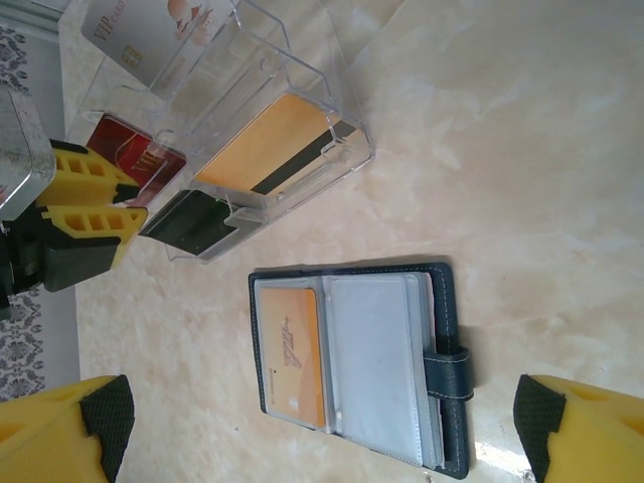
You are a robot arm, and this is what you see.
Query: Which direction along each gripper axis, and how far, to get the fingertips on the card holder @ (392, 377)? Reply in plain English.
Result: You'd move 3.6 centimetres right, 7.6 centimetres down and 8.4 centimetres forward.
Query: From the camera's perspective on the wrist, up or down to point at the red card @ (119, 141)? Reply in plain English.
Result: Up from the camera's view.
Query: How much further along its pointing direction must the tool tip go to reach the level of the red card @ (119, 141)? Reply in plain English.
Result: The red card @ (119, 141) is 19.0 centimetres ahead.
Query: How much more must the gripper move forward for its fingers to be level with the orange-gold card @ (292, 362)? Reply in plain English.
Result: About 13.0 centimetres.
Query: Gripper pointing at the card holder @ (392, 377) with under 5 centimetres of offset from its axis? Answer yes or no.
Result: no
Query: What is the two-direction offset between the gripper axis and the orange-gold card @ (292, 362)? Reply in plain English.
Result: Shift 1.9 centimetres left and 10.8 centimetres down.
